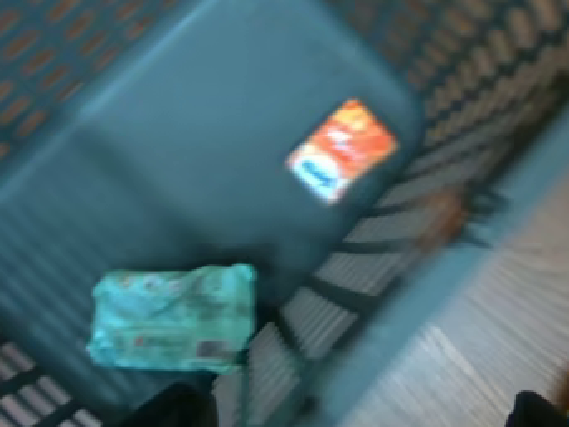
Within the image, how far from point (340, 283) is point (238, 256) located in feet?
0.47

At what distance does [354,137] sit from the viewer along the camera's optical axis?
42.5 centimetres

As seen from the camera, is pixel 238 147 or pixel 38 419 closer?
pixel 38 419

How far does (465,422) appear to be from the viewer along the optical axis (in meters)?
0.45

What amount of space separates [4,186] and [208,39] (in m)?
0.20

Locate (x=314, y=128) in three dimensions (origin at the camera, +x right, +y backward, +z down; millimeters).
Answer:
(26, -455, -71)

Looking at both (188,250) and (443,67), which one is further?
(188,250)

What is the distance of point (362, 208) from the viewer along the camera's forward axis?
0.44 m

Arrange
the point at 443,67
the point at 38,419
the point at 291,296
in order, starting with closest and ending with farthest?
1. the point at 38,419
2. the point at 443,67
3. the point at 291,296

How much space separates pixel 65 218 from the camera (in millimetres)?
443

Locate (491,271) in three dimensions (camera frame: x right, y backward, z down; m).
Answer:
(0.189, -0.471, 0.053)

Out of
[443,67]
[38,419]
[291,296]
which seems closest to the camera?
[38,419]

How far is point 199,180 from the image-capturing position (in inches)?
17.66

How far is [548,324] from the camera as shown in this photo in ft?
1.52

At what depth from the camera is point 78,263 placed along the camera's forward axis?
0.44 m

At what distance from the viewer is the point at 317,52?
46.6 cm

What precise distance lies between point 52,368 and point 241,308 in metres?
0.15

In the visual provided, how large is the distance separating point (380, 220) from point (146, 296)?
17.8 cm

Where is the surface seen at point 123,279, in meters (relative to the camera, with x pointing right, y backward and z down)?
(-0.116, -0.411, 0.049)

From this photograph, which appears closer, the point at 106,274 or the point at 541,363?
the point at 106,274

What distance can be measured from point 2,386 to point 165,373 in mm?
104

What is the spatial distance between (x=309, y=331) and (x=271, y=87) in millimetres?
242

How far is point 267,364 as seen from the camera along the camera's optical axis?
314 mm
